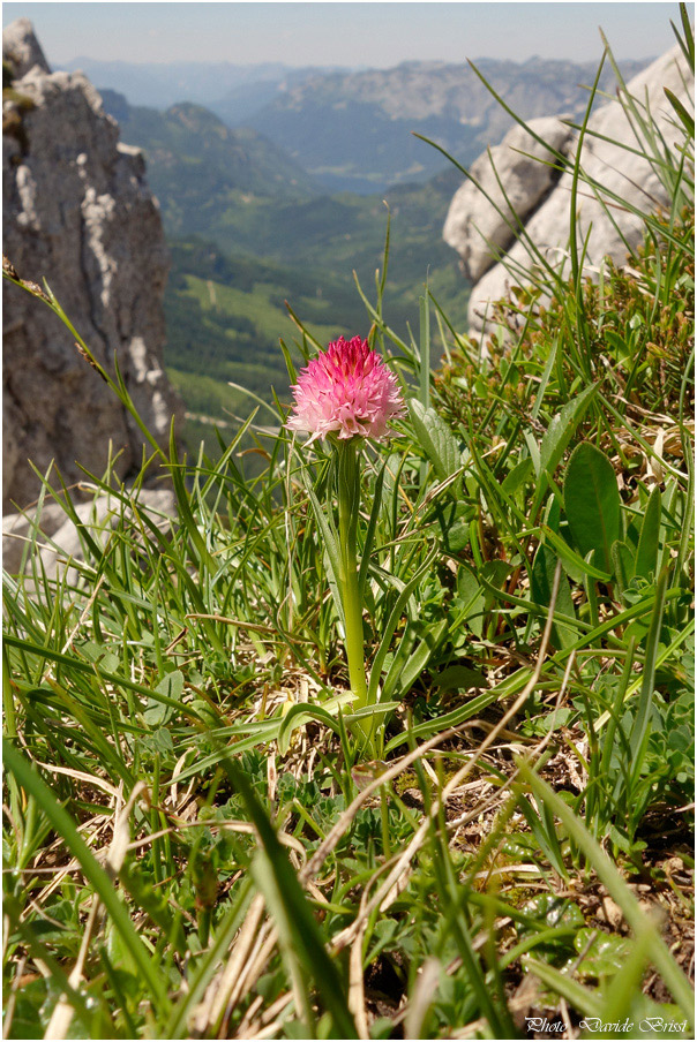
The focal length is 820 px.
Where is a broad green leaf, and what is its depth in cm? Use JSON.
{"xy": [592, 501], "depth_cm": 26.6}
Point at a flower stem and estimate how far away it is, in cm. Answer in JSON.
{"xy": [351, 573], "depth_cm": 25.4}
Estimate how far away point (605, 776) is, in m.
0.239
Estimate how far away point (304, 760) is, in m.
0.263
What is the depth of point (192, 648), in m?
0.282
